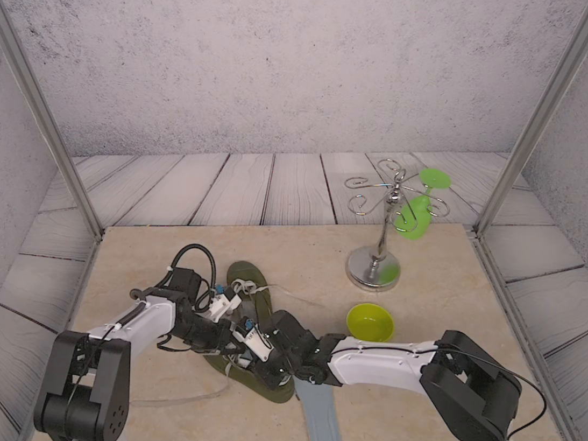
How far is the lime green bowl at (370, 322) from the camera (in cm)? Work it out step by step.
Opposite edges: (346, 322), (394, 322)
Physical size ≈ 11.4 cm
Apparent size = 394 - 346 = 48 px
Focal length ≈ 410 px
Depth = focal length × physical size / apparent size = 410 × 11.4 / 48 = 97.4 cm
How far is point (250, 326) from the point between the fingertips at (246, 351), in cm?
10.8
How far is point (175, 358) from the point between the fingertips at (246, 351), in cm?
19.7
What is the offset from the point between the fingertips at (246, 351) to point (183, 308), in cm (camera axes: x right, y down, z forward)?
-10.3, -11.3, -15.8
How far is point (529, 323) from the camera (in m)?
1.059
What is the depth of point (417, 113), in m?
0.992
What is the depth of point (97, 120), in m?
1.006
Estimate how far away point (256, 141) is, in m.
1.053
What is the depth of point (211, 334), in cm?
81.0
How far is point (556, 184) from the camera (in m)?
0.956
